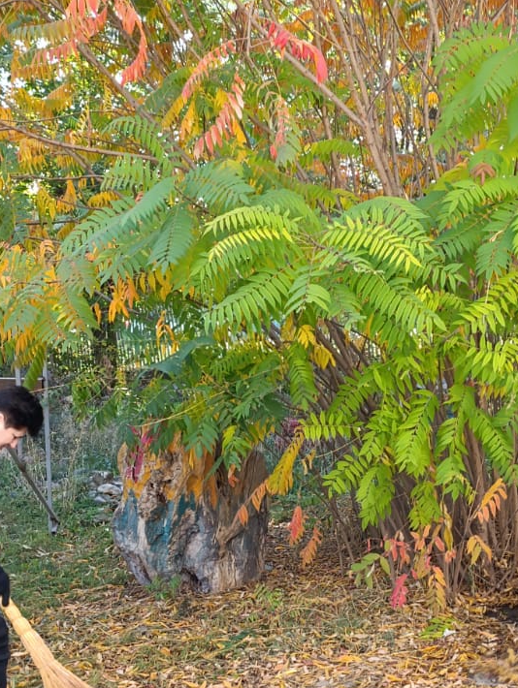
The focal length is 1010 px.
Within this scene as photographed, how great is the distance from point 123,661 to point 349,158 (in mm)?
3097

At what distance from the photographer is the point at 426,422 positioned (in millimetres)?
5010

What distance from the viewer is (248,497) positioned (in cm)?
658

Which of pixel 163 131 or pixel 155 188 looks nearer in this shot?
pixel 155 188

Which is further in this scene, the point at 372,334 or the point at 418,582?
the point at 418,582

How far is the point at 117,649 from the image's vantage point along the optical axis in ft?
18.8

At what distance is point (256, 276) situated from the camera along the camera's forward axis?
168 inches

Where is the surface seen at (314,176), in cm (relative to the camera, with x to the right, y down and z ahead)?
(33, -94, 598)

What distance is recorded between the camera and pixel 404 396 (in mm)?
5216

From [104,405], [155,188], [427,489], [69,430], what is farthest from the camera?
[69,430]

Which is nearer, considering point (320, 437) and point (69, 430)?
point (320, 437)

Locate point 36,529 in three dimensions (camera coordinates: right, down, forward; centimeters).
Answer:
(-207, 174, 939)

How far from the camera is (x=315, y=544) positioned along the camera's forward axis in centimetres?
631

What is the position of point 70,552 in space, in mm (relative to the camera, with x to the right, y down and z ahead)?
(-1578, 1753, 8403)

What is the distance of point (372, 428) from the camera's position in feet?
16.7

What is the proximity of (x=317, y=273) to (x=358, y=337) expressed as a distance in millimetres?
1510

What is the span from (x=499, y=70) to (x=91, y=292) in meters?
1.95

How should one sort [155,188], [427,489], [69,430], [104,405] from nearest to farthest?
[155,188] < [427,489] < [104,405] < [69,430]

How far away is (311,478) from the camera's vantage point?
638 cm

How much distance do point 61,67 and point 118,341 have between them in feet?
5.03

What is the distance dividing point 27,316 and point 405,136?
2.49 meters

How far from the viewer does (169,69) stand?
19.6 ft

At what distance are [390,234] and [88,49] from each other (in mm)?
1791
